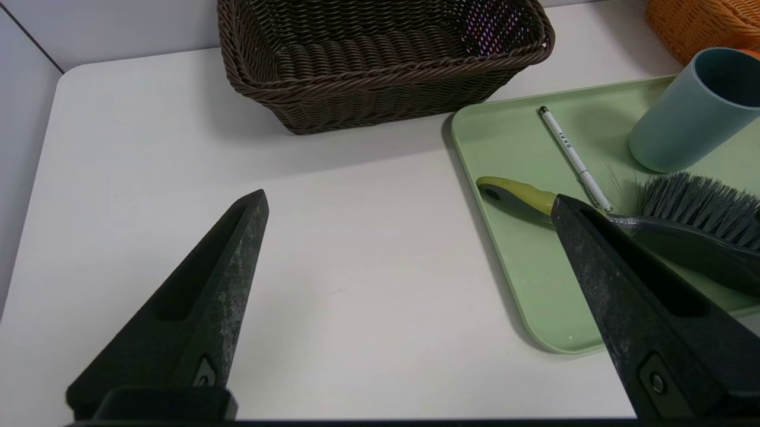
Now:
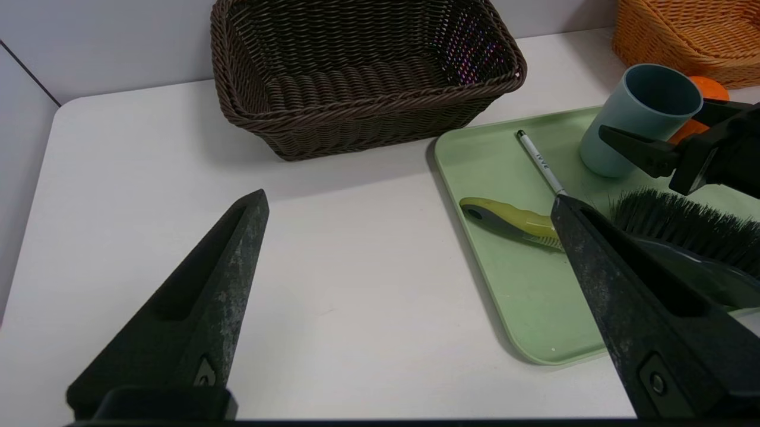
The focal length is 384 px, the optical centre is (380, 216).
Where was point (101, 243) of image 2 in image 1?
[105, 216]
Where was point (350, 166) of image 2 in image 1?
[362, 141]
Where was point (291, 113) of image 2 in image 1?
[301, 82]
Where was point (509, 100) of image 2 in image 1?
[530, 76]
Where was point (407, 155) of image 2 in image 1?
[422, 130]
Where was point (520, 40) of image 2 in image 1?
[547, 9]
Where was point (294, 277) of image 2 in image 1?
[303, 255]
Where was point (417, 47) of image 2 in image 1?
[435, 15]
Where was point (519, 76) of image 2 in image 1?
[546, 46]
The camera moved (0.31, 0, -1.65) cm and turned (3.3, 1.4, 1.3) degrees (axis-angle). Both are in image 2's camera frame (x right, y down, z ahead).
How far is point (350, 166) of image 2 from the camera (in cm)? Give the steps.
In image 1: (362, 141)
Lens distortion: small
Corrected for the turn = (362, 141) rotated by (-3.3, -1.4, -1.3) degrees = (351, 164)
Disparity in y = 164 - 166 = -2 px, too small to triangulate
Depth by eye: about 43.1 cm
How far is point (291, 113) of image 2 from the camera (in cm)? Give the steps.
In image 1: (301, 82)
Lens distortion: small
Corrected for the turn = (301, 82) rotated by (-3.3, -1.4, -1.3) degrees = (290, 108)
Disparity in y = 108 - 113 = -5 px, too small to triangulate
Depth by eye: about 33.5 cm
